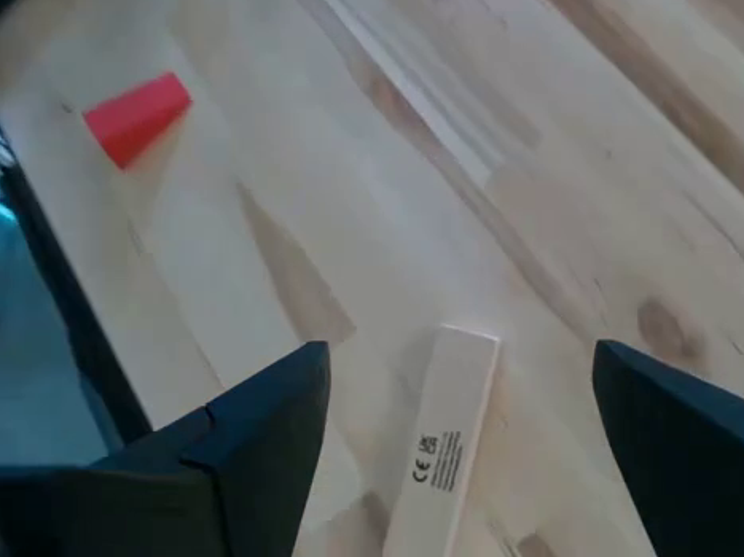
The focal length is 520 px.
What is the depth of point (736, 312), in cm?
22.5
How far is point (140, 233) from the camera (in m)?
0.317
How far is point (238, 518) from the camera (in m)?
0.065
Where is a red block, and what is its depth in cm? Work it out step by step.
Position in the image: (129, 120)
Endpoints: (100, 144), (183, 88)
Size in pixels = √((183 − 100)² + (144 − 88)²) = 100 px
Physical size ≈ 6.0 cm
Distance from the camera = focal length × physical size / size in pixels = 520 × 6.0 / 100 = 31.2 cm
